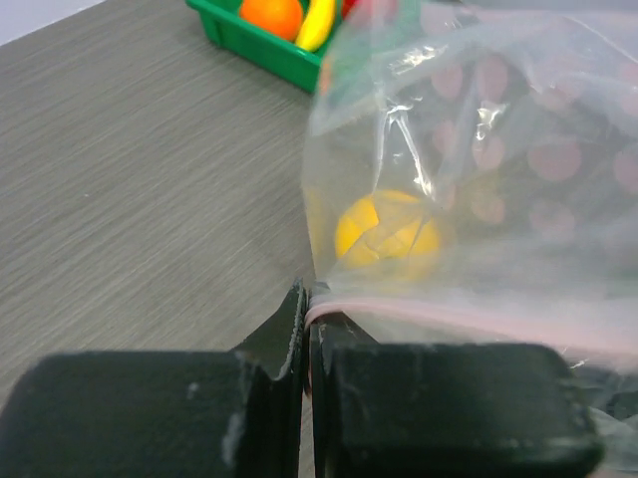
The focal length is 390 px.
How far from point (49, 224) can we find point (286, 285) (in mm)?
246

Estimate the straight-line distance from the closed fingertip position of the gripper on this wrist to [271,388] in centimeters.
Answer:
10.4

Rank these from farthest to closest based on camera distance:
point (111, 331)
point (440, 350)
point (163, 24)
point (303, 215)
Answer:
1. point (163, 24)
2. point (303, 215)
3. point (111, 331)
4. point (440, 350)

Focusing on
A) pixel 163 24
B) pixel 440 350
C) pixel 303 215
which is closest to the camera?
pixel 440 350

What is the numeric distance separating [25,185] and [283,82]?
0.31 metres

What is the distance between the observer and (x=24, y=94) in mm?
453

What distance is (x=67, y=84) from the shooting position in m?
0.46

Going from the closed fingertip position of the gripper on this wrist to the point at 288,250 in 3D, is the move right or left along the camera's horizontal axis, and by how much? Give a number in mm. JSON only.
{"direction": "left", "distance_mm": 28}

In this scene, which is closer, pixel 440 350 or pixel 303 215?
pixel 440 350

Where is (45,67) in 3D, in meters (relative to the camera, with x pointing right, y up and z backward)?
(-0.335, 0.213, -0.473)

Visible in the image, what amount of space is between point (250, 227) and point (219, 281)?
6.3cm

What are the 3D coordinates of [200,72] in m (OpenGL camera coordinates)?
(-0.149, 0.211, -0.486)

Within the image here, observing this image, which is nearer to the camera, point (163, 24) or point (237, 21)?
point (237, 21)

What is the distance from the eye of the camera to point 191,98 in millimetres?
467

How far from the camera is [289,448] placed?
6.8 centimetres

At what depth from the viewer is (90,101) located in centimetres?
45.6

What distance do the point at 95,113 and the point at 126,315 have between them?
0.25m

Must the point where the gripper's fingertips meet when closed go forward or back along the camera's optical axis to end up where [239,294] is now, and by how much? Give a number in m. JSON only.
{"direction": "forward", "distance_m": 0.221}

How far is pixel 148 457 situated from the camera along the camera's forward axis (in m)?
0.03

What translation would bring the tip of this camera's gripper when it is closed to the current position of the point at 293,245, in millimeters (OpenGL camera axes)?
(-23, 14, -245)

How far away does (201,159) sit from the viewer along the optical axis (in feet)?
1.41

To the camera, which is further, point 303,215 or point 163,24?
point 163,24

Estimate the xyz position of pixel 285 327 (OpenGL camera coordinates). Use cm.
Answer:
(-0.9, -2.2, -9.9)

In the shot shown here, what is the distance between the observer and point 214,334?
13.88 inches

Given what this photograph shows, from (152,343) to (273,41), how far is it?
1.107 feet

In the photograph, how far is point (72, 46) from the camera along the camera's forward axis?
0.49 meters

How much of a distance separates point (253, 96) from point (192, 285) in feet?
0.81
